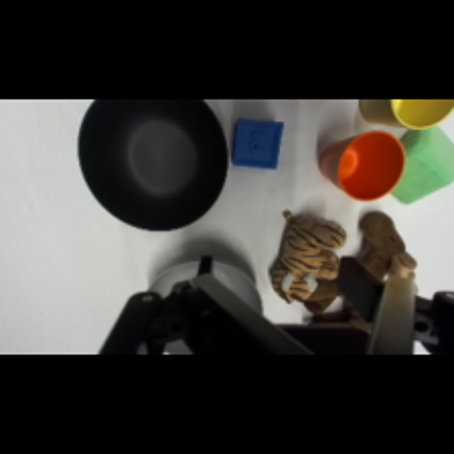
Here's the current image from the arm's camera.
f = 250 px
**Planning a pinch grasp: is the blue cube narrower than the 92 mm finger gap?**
Yes

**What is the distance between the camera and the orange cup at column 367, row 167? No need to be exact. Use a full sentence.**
The range from the camera to the orange cup at column 367, row 167 is 339 mm.

